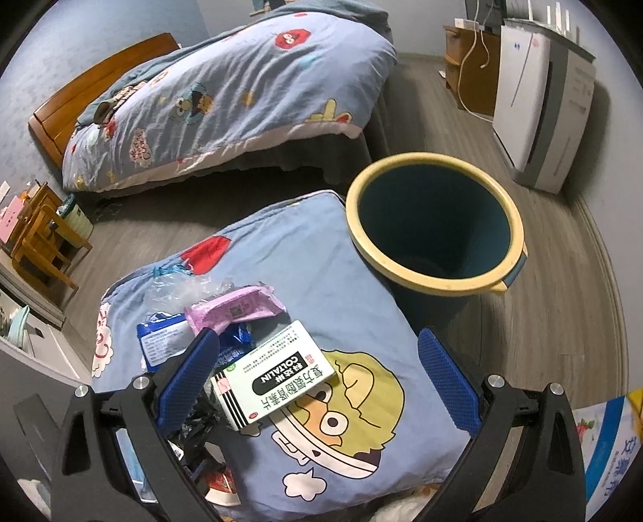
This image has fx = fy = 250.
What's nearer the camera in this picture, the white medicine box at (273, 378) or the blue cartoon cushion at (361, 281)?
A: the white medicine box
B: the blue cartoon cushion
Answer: A
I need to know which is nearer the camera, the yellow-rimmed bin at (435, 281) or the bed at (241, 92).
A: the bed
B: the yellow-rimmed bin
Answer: B
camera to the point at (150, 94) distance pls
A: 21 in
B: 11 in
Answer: A
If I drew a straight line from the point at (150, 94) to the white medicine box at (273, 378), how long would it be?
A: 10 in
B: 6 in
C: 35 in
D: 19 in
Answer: C
